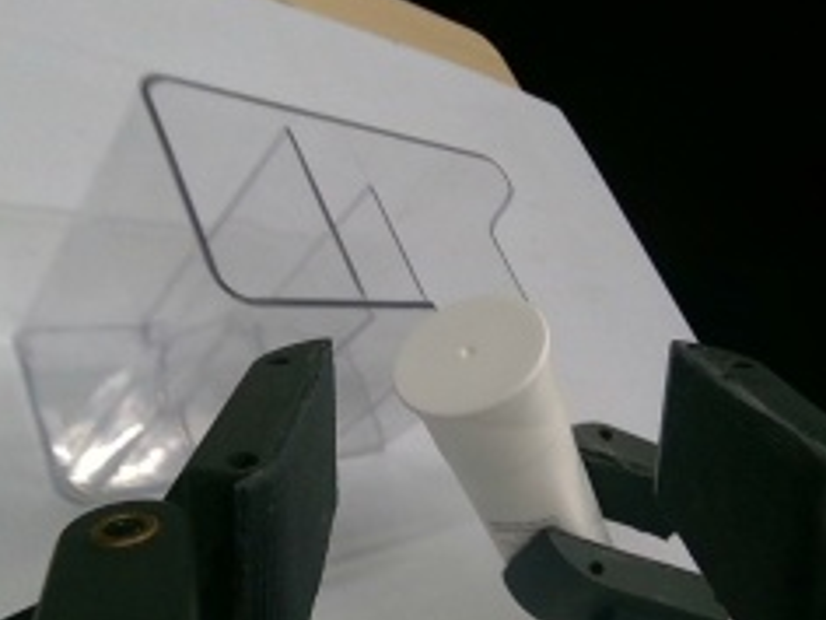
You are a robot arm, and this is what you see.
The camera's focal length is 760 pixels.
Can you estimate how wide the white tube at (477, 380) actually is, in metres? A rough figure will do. 0.02 metres
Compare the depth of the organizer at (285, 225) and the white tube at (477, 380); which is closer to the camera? the white tube
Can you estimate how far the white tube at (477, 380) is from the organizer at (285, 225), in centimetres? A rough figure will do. 13 centimetres
